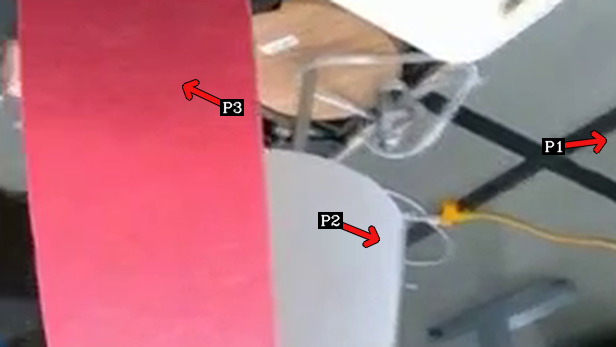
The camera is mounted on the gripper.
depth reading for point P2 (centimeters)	49
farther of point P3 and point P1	point P1
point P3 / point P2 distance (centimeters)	41
